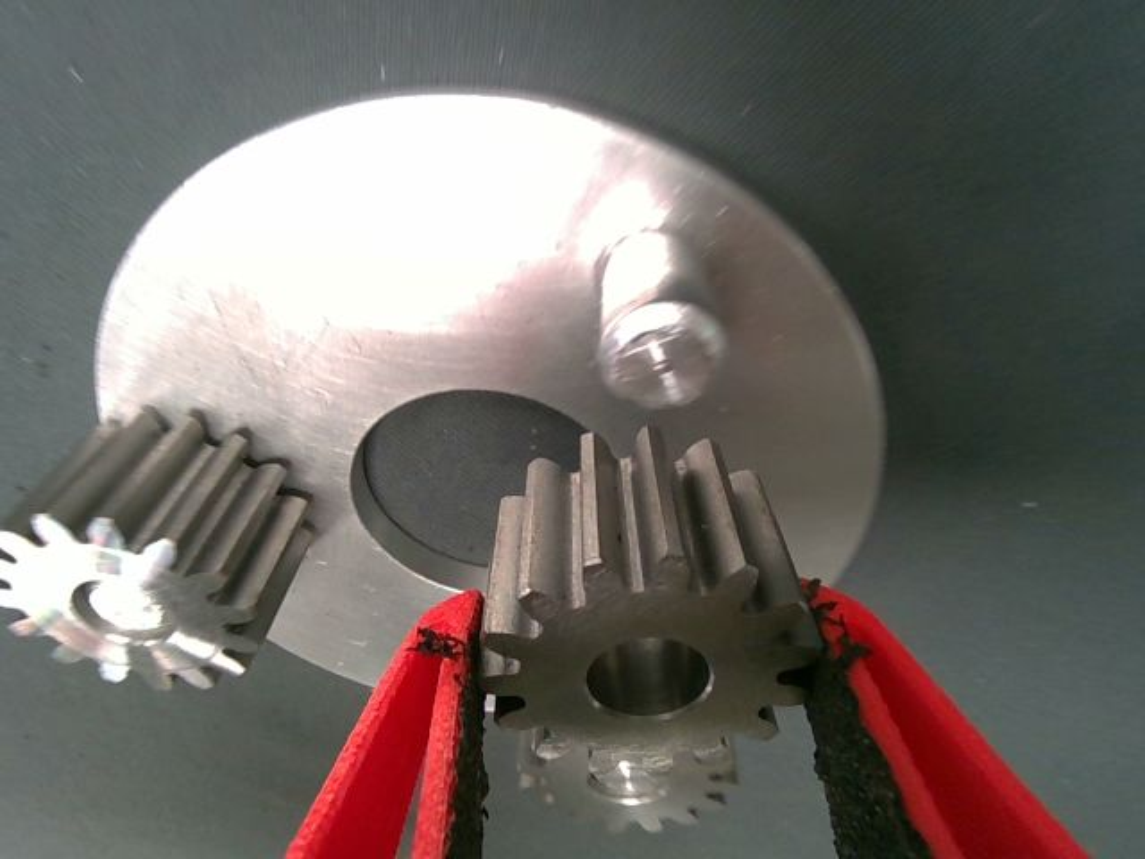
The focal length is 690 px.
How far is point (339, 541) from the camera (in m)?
0.131
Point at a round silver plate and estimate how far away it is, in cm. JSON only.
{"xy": [380, 255], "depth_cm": 9.9}
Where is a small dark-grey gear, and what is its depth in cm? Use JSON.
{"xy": [650, 625], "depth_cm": 7.7}
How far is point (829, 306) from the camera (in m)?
0.102
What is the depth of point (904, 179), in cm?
9.6
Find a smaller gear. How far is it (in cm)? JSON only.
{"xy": [610, 788], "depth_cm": 11.2}
